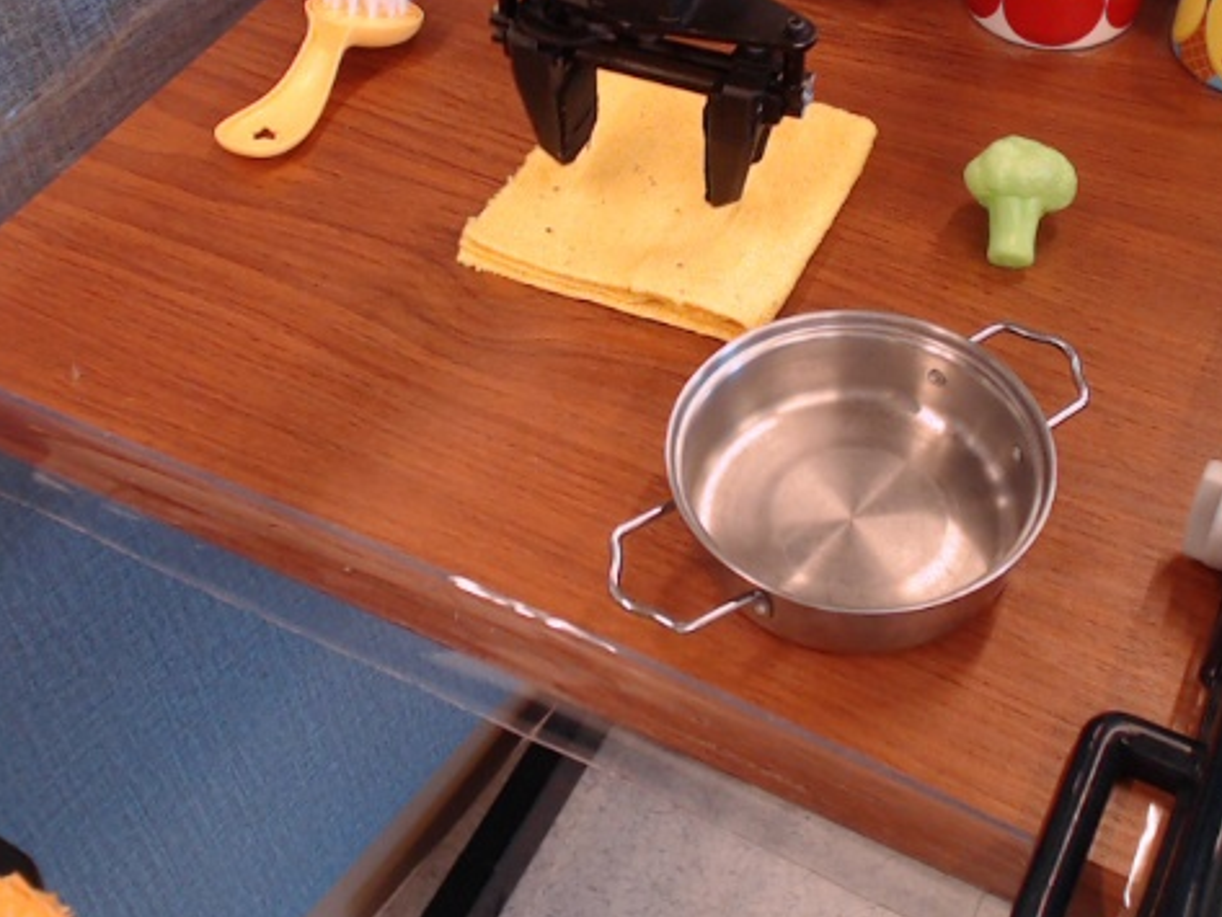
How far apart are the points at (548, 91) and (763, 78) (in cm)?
7.0
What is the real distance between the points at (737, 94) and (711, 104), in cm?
1.0
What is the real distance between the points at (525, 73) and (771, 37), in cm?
8.2
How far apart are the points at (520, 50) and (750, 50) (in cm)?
7.1
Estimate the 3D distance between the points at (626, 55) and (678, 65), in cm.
1.7
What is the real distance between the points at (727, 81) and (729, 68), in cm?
1.0
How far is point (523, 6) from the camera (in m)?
0.471
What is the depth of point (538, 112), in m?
0.490
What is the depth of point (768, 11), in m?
0.451
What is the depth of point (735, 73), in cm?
45.5
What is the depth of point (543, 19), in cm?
47.1
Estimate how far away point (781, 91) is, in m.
0.457
